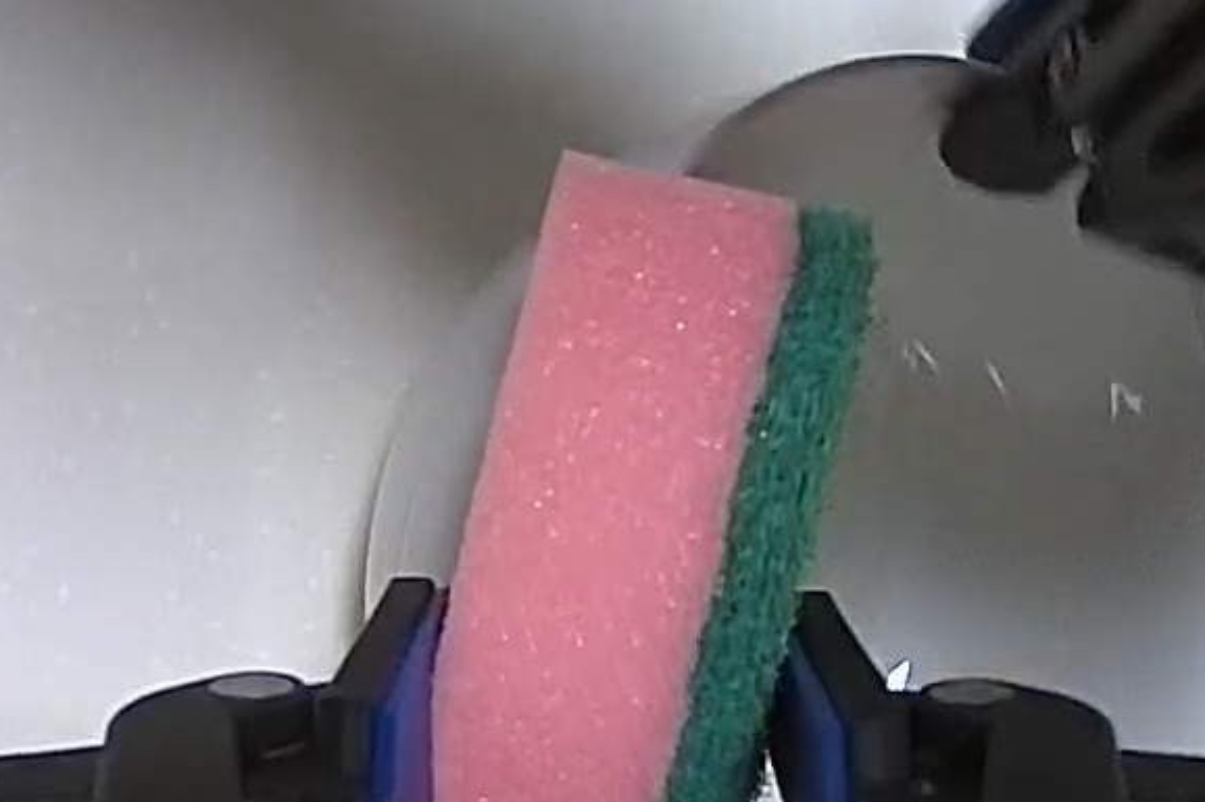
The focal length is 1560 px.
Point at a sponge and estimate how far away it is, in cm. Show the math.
Pixel: (649, 494)
Edge pixels: (472, 502), (800, 581)
Size in the image = √((800 − 472)² + (581 − 502)²) = 337 px
Actual size ≈ 2.9 cm
Depth = focal length × actual size / size in the image = 1560 × 2.9 / 337 = 13.4 cm
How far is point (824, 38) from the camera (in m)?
0.309
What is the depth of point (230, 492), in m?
0.238
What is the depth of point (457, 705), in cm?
12.7
